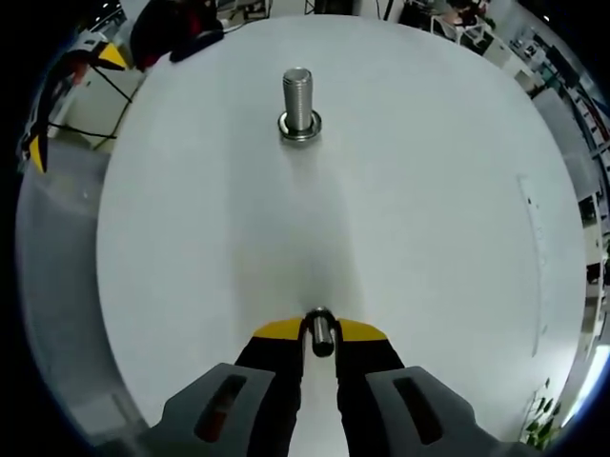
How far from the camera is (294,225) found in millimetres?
147

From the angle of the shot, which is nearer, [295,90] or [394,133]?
[295,90]

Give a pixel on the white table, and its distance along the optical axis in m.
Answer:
(429, 191), 0.154 m

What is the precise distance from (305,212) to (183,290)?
0.385ft

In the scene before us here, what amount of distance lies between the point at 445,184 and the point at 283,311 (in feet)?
0.586

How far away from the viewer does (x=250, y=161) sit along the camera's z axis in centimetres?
15.6

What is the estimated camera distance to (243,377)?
52 millimetres

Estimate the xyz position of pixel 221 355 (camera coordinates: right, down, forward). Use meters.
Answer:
(-0.071, 0.096, 0.126)

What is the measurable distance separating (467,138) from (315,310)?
25.4 centimetres

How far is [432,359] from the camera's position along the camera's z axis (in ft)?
0.414

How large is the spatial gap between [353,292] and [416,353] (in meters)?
0.081

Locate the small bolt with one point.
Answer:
(322, 335)

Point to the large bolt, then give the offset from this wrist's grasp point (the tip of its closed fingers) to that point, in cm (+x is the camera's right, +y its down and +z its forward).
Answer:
(298,96), offset (-1.2, -15.0, -1.7)

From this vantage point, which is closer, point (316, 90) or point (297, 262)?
point (297, 262)

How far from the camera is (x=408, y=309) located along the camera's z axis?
0.135 meters

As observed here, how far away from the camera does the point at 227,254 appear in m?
0.142

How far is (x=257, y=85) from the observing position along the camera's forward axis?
17.6 cm

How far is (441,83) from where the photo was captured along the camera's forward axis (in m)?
0.192

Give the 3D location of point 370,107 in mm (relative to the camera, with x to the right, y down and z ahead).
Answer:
(59, -128, 171)

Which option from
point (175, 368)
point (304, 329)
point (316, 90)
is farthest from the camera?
point (316, 90)

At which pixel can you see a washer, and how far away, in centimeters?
(298, 125), 13.7 centimeters
